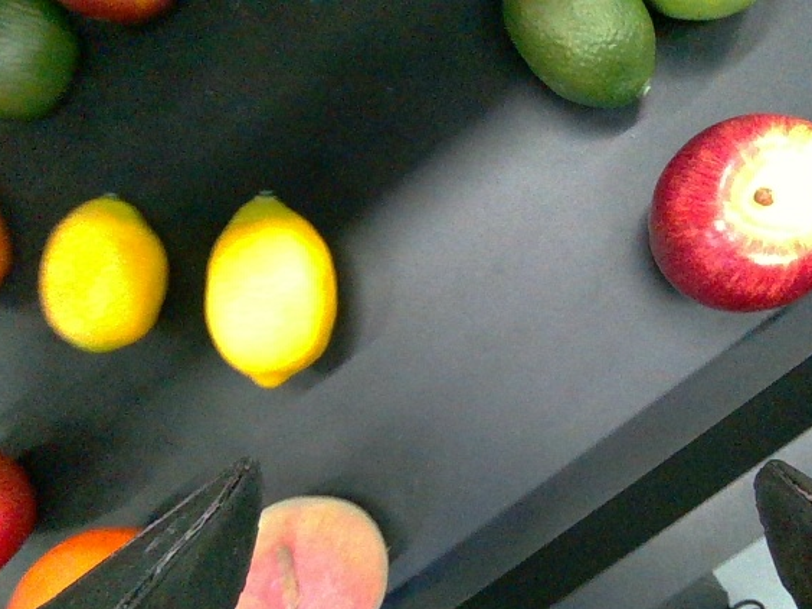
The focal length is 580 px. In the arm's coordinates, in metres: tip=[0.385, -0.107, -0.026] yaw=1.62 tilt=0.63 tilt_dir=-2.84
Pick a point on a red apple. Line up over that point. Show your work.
Red apple: at (756, 212)
Spot straight below the gripper: (542, 427)
Offset right in the picture ≈ 0.083 m
Offset up in the picture ≈ 0.087 m
Picture right, in the arm's axes = (cos(yaw), sin(yaw)) = (cos(1.62), sin(1.62)) = (-0.049, 0.999)
Picture up, in the arm's axes = (-sin(yaw), cos(yaw)) = (-0.999, -0.049)
Move = offset right × picture right + offset up × picture up = 0.083 × (-0.049, 0.999) + 0.087 × (-0.999, -0.049) = (-0.091, 0.079) m
Target = tip + move = (0.385, -0.107) + (-0.091, 0.079) = (0.294, -0.028) m
Length of the move = √((-0.091)² + 0.079²) = 0.121 m
Lined up before the move (within 0.02 m)? 0.121 ≥ 0.02, so no
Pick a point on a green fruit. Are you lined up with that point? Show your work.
Green fruit: at (580, 48)
Spot straight below the gripper: (542, 427)
Offset right in the picture ≈ 0.019 m
Offset up in the picture ≈ 0.178 m
Picture right, in the arm's axes = (cos(yaw), sin(yaw)) = (cos(1.62), sin(1.62)) = (-0.049, 0.999)
Picture up, in the arm's axes = (-sin(yaw), cos(yaw)) = (-0.999, -0.049)
Move = offset right × picture right + offset up × picture up = 0.019 × (-0.049, 0.999) + 0.178 × (-0.999, -0.049) = (-0.179, 0.010) m
Target = tip + move = (0.385, -0.107) + (-0.179, 0.010) = (0.206, -0.097) m
Length of the move = √((-0.179)² + 0.010²) = 0.179 m
Lined up (within 0.02 m)? 0.179 ≥ 0.02, so no
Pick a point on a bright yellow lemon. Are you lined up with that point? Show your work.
Bright yellow lemon: at (272, 288)
Spot straight below the gripper: (542, 427)
Offset right in the picture ≈ -0.127 m
Offset up in the picture ≈ 0.066 m
Picture right, in the arm's axes = (cos(yaw), sin(yaw)) = (cos(1.62), sin(1.62)) = (-0.049, 0.999)
Picture up, in the arm's axes = (-sin(yaw), cos(yaw)) = (-0.999, -0.049)
Move = offset right × picture right + offset up × picture up = -0.127 × (-0.049, 0.999) + 0.066 × (-0.999, -0.049) = (-0.060, -0.130) m
Target = tip + move = (0.385, -0.107) + (-0.060, -0.130) = (0.325, -0.237) m
Length of the move = √((-0.060)² + (-0.130)²) = 0.143 m
Lined up (within 0.02 m)? 0.143 ≥ 0.02, so no
